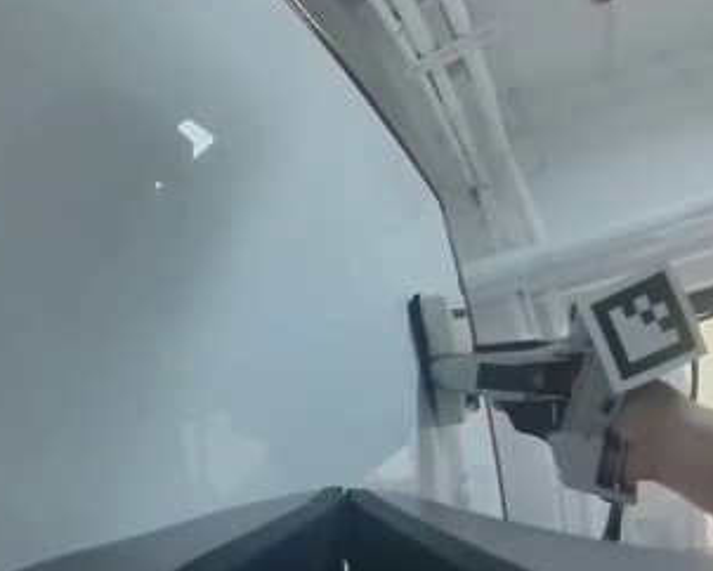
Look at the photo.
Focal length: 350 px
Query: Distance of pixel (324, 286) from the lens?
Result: 203mm
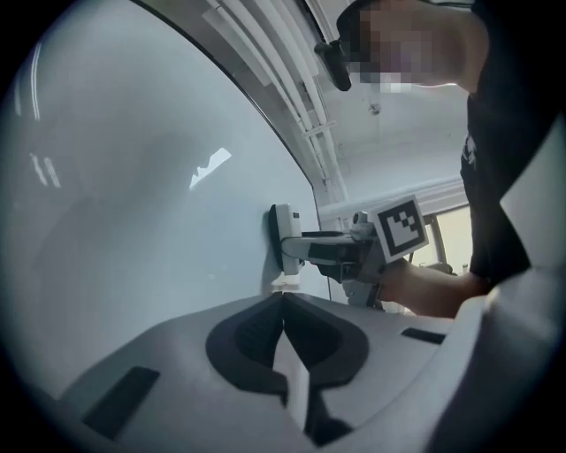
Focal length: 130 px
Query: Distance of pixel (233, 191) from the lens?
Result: 164mm
